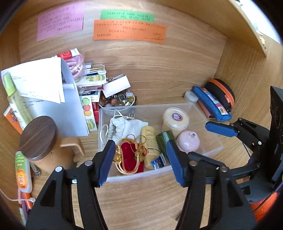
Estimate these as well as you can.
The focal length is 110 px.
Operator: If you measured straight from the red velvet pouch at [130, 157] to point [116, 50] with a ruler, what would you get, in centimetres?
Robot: 27.4 centimeters
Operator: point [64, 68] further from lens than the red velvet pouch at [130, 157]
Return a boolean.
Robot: false
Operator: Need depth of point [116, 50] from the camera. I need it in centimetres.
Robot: 26.2 centimeters
